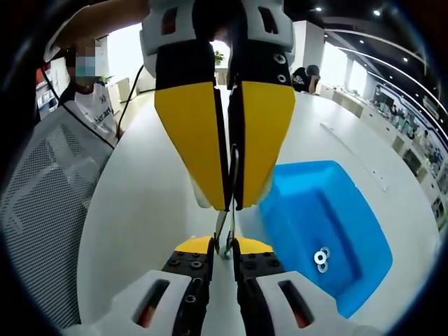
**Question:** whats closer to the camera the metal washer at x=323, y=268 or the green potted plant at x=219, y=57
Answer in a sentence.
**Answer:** Between the green potted plant at x=219, y=57 and the metal washer at x=323, y=268, the nearer to the camera turns out to be the metal washer.

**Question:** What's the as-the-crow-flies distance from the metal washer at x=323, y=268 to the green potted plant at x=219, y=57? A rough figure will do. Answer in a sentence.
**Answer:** The real-world distance between the metal washer at x=323, y=268 and the green potted plant at x=219, y=57 is approximately 331 cm.

